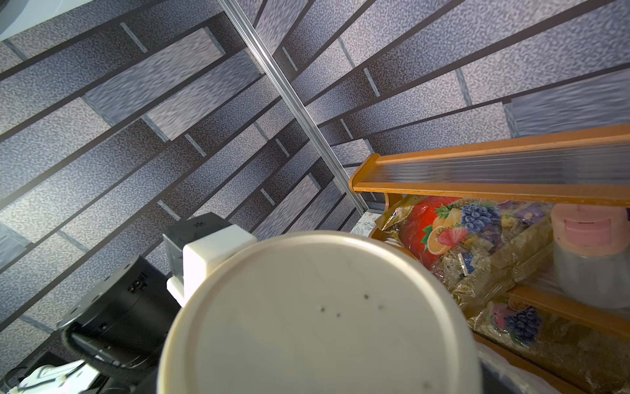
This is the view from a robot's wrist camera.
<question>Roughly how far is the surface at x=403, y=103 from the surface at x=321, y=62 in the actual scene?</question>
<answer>25.1 cm.</answer>
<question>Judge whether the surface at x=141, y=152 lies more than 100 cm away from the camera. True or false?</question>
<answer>False.</answer>
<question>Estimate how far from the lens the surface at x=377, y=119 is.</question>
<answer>61.1 cm.</answer>
